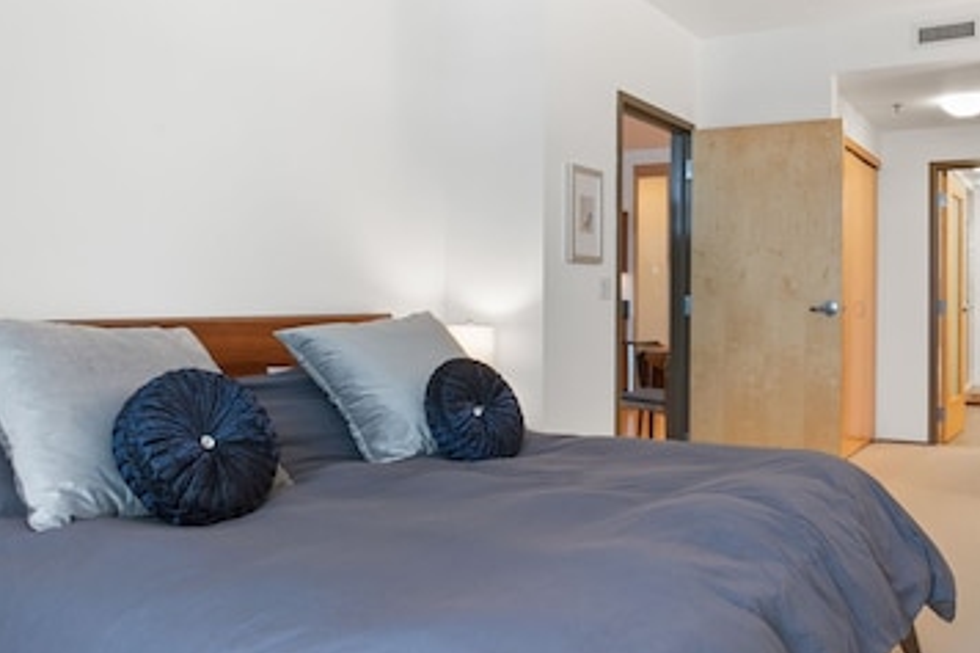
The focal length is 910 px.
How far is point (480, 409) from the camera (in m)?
2.639
